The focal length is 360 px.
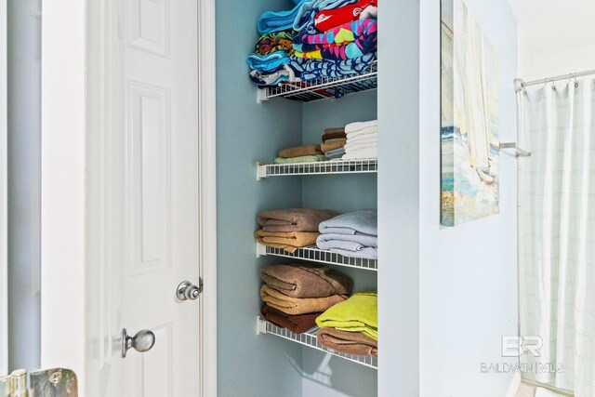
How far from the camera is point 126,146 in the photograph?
1140 mm

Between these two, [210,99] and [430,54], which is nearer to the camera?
[430,54]

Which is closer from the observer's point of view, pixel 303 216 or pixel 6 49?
pixel 6 49

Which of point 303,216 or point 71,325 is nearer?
point 71,325

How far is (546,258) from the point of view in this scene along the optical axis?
2.18m

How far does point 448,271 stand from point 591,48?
2271mm

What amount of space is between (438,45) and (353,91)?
0.56 m

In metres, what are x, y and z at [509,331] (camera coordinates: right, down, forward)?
(1.26, 0.79, 2.14)

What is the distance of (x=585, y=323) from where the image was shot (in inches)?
79.7

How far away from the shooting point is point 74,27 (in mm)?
301

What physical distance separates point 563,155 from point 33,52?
2.53m

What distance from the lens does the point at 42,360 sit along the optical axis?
0.30 m

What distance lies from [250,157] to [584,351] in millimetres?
2130

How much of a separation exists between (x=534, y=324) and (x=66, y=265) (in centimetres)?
264

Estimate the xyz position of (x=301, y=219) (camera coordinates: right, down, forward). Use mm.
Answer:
(17, 86, 1463)

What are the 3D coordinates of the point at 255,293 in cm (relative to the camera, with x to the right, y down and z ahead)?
(-18, 41, 158)

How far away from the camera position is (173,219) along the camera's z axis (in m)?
1.28

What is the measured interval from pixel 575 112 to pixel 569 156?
255 mm

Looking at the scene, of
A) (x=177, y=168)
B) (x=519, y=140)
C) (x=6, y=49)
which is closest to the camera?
(x=6, y=49)

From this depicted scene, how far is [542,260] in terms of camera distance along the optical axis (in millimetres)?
2191

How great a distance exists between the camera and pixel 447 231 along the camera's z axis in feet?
3.84

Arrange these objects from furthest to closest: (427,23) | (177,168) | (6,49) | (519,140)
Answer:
(519,140) > (177,168) > (427,23) > (6,49)

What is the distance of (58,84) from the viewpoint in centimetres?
30
